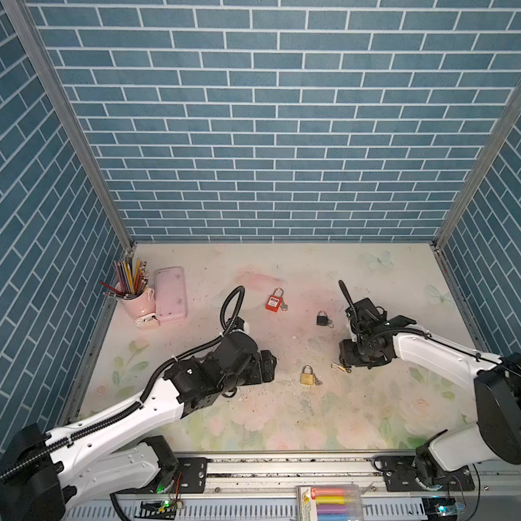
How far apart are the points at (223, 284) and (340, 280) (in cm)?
46.1
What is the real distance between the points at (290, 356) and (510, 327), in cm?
61.9
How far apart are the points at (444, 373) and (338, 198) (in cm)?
71.8
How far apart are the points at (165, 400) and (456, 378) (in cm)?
46.4
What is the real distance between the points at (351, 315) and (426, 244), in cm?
67.0
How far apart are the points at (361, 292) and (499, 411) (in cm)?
66.9
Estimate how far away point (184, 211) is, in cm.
117.8
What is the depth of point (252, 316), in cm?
102.3
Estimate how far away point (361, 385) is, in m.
0.878
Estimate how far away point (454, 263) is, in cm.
116.9
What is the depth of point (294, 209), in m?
1.167
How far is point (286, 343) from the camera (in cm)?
96.7
